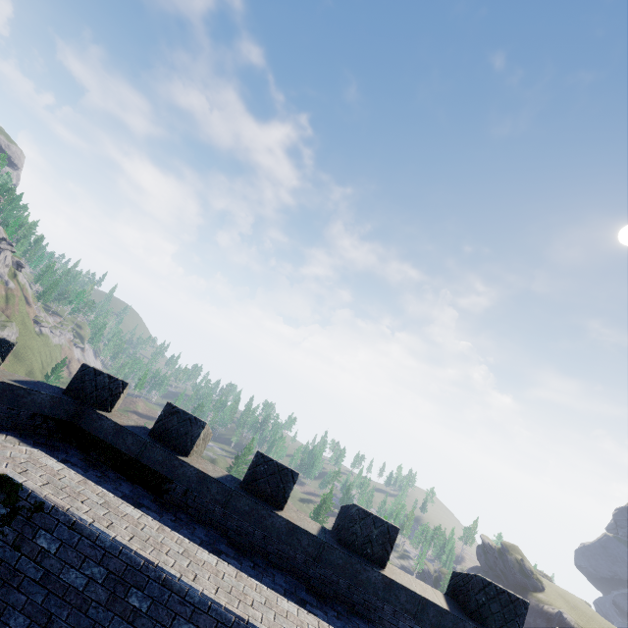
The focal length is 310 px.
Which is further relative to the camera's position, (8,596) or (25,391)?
(25,391)

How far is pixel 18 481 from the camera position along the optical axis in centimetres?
475

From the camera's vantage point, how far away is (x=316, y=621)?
499 cm

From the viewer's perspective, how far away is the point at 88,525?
4.60m

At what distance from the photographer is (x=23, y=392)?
798cm

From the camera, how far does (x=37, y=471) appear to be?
5.15 m

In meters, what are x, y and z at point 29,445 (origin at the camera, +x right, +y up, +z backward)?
(-6.90, -3.20, -7.62)

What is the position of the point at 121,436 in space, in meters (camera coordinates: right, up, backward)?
(-5.30, -3.36, -8.63)

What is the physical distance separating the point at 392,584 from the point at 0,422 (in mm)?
10502

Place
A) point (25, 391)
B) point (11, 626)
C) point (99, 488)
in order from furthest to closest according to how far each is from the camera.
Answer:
1. point (25, 391)
2. point (99, 488)
3. point (11, 626)

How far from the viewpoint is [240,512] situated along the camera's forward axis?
26.8 ft

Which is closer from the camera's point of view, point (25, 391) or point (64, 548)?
point (64, 548)

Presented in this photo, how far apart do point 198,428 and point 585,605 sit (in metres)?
120

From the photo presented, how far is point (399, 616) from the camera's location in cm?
760

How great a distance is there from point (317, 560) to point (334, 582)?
618mm

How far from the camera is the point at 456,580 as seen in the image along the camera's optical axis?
28.8ft

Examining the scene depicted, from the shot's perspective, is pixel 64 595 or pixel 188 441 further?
pixel 188 441

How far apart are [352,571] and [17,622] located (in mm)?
6535

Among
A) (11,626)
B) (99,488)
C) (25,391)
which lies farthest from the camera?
(25,391)

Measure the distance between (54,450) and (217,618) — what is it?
6.43m

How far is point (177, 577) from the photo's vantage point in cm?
445

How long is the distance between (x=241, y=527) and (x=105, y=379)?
5.64 m

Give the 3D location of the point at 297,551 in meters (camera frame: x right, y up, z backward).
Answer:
(-0.41, -6.02, -7.94)
